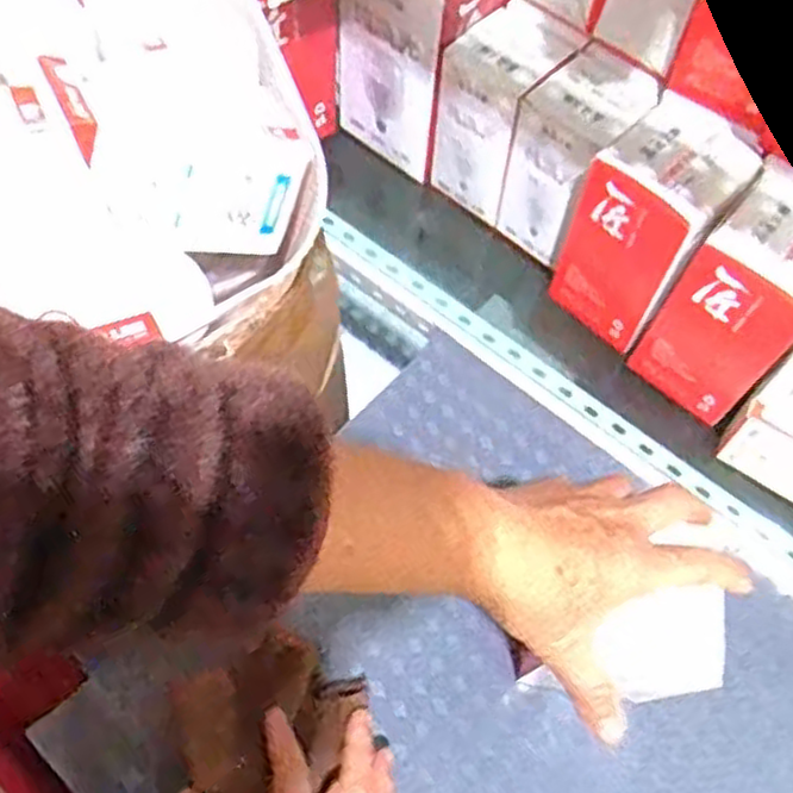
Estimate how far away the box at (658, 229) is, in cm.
61.5
